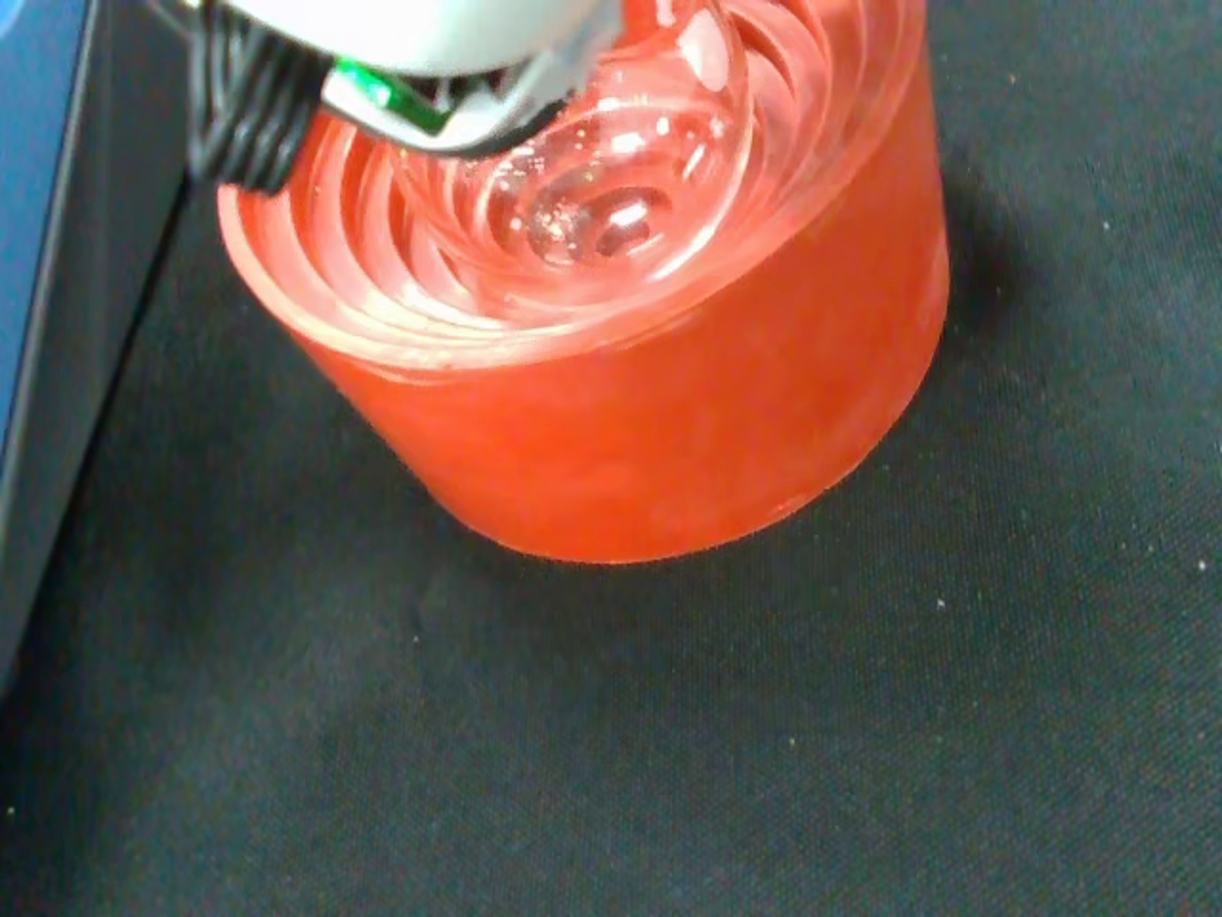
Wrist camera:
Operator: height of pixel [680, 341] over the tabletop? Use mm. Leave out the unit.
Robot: 43
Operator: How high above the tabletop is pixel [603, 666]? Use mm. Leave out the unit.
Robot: 0
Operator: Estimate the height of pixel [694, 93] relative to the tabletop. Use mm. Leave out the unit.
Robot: 37
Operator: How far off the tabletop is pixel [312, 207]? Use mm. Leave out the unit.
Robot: 40
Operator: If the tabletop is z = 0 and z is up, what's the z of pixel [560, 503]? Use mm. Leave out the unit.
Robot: 17
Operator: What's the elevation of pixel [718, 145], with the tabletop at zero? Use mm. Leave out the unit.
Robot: 33
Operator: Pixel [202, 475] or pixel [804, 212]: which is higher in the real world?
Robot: pixel [804, 212]
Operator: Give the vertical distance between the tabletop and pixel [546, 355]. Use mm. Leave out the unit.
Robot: 47
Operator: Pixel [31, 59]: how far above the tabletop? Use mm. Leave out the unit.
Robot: 49
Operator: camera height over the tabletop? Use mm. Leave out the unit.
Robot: 142
